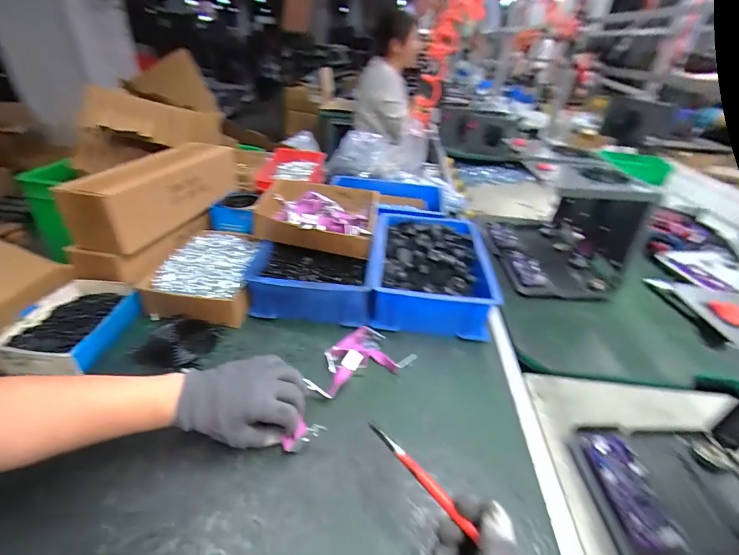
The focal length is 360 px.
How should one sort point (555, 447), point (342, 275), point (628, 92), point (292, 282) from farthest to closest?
1. point (628, 92)
2. point (342, 275)
3. point (292, 282)
4. point (555, 447)

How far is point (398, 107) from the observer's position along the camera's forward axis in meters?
1.701

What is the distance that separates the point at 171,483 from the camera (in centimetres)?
37.6

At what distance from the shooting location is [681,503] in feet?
1.283

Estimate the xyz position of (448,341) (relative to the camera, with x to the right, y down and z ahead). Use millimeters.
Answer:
(127, 103, 584)

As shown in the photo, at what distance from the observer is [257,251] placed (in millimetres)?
668

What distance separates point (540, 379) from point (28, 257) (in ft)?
3.783

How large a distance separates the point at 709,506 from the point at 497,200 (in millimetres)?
1081

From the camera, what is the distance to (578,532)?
0.376 metres

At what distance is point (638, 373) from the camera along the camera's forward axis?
0.562m

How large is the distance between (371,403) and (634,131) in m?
2.079

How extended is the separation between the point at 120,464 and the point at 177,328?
0.209m

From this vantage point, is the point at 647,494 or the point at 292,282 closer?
the point at 647,494

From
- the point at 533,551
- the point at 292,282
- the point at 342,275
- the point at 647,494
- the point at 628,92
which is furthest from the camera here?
the point at 628,92

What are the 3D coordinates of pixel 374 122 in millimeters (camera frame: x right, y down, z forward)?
(26, -766, 1789)

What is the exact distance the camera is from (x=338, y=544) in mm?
349

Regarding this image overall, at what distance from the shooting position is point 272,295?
571mm

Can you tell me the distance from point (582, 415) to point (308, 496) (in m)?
0.372

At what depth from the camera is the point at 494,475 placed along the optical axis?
0.411 m

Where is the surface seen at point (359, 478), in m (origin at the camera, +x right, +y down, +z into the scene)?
(-0.011, 0.222, 0.400)

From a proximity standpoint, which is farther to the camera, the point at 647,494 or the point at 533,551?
the point at 647,494

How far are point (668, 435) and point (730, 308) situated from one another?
0.830ft
